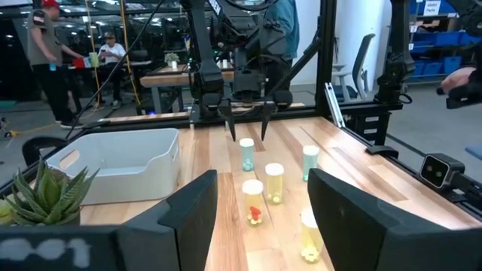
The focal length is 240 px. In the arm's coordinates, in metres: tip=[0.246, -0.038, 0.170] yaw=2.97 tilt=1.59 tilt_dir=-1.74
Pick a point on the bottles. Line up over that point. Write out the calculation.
Bottles: pixel (274, 181)
Going straight down, the gripper lands: below the image
Gap right in the image: about 0.031 m
Gap up in the image: about 0.226 m
Image right, in the arm's axes = (cos(yaw), sin(yaw)) = (cos(2.97), sin(2.97)) = (-0.985, 0.171)
Image up, in the arm's axes = (-sin(yaw), cos(yaw)) = (-0.171, -0.985)
Move = gap right * image right + gap up * image up = 0.031 * (-0.985, 0.171) + 0.226 * (-0.171, -0.985) = (-0.069, -0.217) m
Target = tip + move = (0.246, -0.038) + (-0.069, -0.217) = (0.177, -0.255) m
Distance to move = sqrt((-0.069)^2 + (-0.217)^2) = 0.228 m
Already lined up (within 0.02 m)? 0.228 >= 0.02, so no
